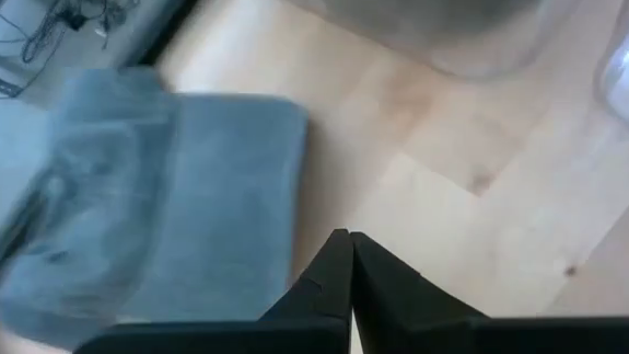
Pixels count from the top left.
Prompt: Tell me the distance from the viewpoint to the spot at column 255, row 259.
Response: 17.4 cm

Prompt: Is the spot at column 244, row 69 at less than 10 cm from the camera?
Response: no

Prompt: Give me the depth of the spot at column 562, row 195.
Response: 15.3 cm

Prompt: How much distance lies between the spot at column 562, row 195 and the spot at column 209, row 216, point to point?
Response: 16.5 cm

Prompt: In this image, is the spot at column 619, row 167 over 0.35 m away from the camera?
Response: no

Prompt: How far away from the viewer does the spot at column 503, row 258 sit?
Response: 15.6 cm

